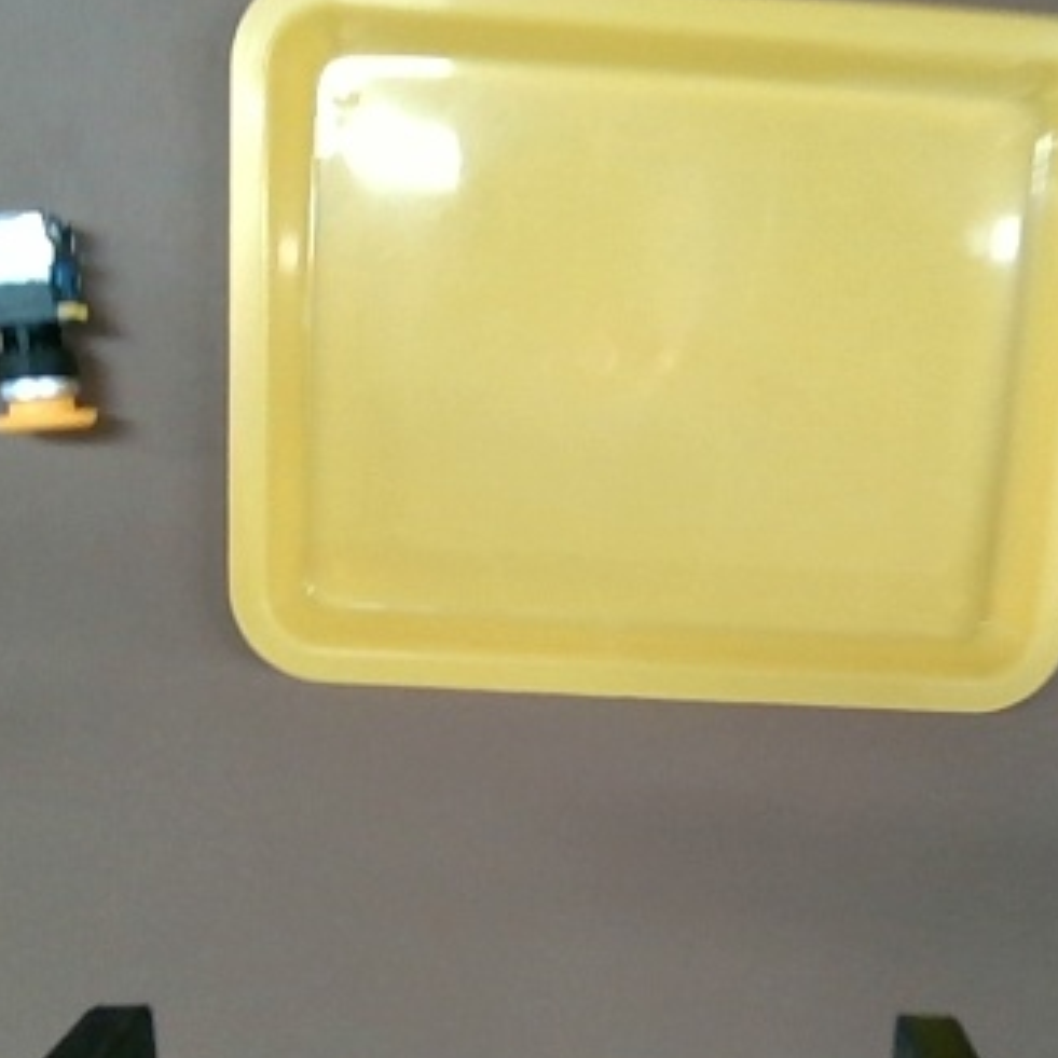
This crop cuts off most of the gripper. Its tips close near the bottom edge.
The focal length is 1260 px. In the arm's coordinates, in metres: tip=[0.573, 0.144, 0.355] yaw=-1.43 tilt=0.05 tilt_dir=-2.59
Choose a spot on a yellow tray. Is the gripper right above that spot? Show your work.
Yellow tray: pixel (677, 325)
Spot straight below the gripper: (566, 591)
Offset right in the picture ≈ 0.046 m
Offset up in the picture ≈ 0.107 m
Picture right, in the arm's axes = (cos(yaw), sin(yaw)) = (cos(-1.43), sin(-1.43)) = (0.140, -0.990)
Picture up, in the arm's axes = (-sin(yaw), cos(yaw)) = (0.990, 0.140)
Move = offset right × picture right + offset up × picture up = 0.046 × (0.140, -0.990) + 0.107 × (0.990, 0.140) = (0.112, -0.031) m
New position = tip + move = (0.573, 0.144) + (0.112, -0.031) = (0.685, 0.113) m
Length of the move = √(0.112² + (-0.031)²) = 0.116 m
Lined up (within 0.02 m)? 0.116 ≥ 0.02, so no
